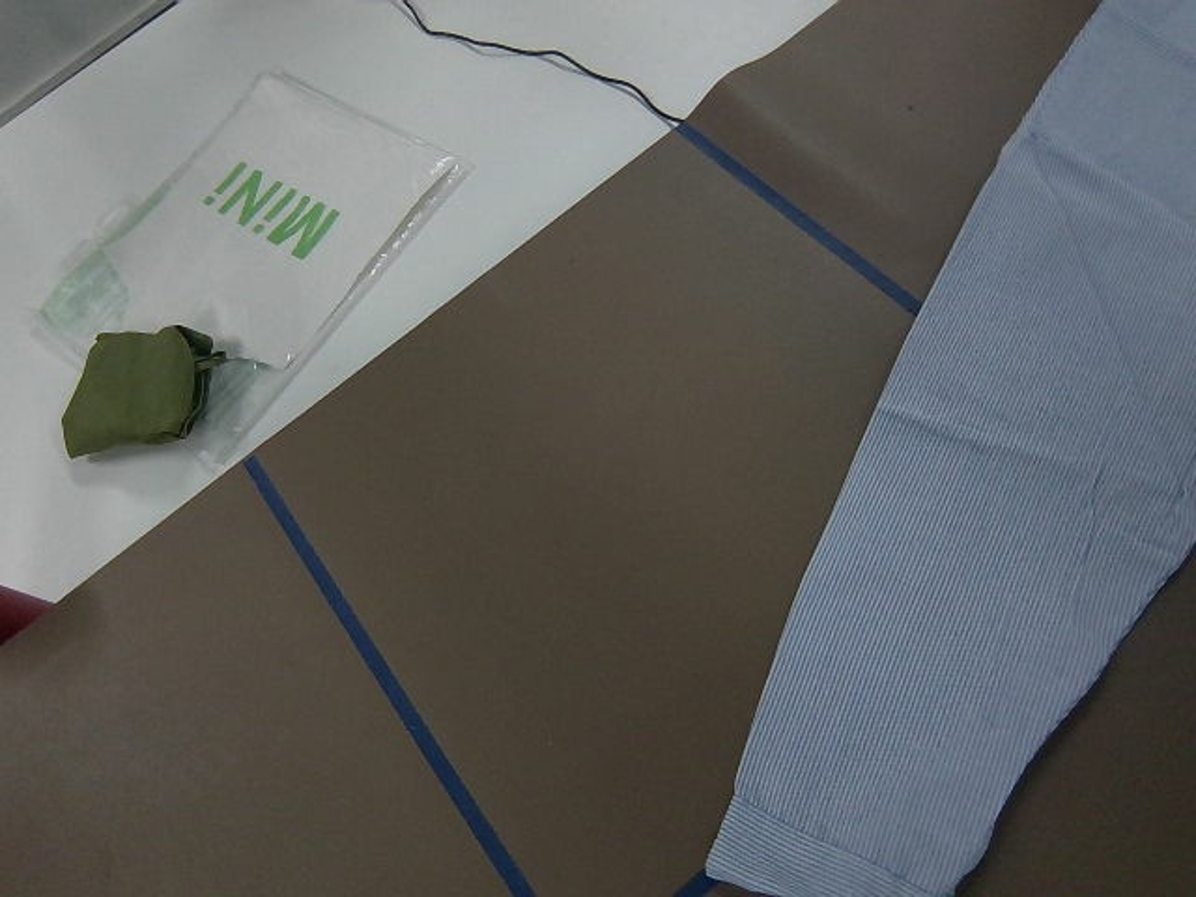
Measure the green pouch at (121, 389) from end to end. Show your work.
True span ~ 12.4 cm
Edge pixels: (71, 398), (211, 374)
Apparent span = sqrt((211 - 71)**2 + (398 - 374)**2) = 142 px
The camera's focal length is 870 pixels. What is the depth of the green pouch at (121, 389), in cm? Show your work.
Depth = focal length * true span / apparent span = 870 * 12.4 / 142 = 76.0 cm
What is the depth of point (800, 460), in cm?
52.7
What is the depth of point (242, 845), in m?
0.500
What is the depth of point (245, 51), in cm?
95.9
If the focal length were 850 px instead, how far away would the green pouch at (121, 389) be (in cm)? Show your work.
Depth = focal length * true span / apparent span = 850 * 12.4 / 142 = 74.2 cm
